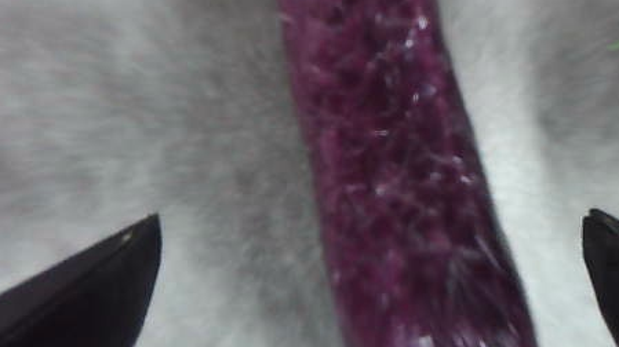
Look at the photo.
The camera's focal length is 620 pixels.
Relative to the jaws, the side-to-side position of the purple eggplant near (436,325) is 13 millimeters right.
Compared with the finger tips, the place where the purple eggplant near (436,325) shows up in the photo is lower.
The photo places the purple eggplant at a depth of 126 millimeters.
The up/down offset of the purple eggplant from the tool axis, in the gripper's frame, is 14 millimeters down.
